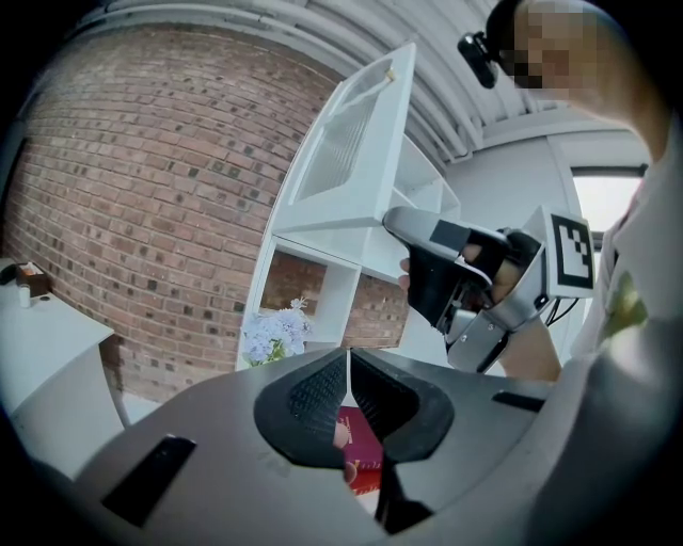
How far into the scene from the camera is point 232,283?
56.4 centimetres

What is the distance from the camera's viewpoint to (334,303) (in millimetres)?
560

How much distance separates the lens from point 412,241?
127 mm

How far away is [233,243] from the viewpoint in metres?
0.554

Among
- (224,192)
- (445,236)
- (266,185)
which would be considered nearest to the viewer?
(445,236)

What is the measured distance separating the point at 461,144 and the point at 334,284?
1.516m

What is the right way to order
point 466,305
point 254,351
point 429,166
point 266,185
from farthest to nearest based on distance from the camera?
point 429,166 → point 266,185 → point 254,351 → point 466,305

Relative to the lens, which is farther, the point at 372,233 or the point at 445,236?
the point at 372,233

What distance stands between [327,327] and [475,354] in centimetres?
51.1

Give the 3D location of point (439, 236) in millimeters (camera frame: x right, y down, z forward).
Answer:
(72, -27, 112)

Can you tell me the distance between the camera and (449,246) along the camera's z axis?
10.7 cm

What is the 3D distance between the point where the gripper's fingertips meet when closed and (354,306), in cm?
78.7

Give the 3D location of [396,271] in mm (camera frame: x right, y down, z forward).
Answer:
(287, 3, 867)

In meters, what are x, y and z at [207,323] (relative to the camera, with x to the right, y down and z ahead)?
(-0.551, 0.213, 0.517)

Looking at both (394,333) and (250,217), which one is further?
(394,333)

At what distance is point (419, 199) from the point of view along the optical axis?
2.744ft

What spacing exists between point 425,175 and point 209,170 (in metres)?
1.038

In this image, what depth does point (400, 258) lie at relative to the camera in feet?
2.839

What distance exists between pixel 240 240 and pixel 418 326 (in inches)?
43.48

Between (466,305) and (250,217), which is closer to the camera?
(466,305)

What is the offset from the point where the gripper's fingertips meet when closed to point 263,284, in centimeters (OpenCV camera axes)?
(-20.2, -2.2, 25.0)

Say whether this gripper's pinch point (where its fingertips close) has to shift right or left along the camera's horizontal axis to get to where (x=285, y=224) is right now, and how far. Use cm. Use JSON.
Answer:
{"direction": "left", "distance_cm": 12.2}

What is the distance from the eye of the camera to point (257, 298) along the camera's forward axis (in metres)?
0.355

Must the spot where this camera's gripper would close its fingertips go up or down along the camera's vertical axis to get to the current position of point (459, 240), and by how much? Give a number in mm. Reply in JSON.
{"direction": "up", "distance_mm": 76}

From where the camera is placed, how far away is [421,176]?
0.782 metres

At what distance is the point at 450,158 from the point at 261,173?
1550 millimetres

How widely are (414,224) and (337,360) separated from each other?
0.385 ft
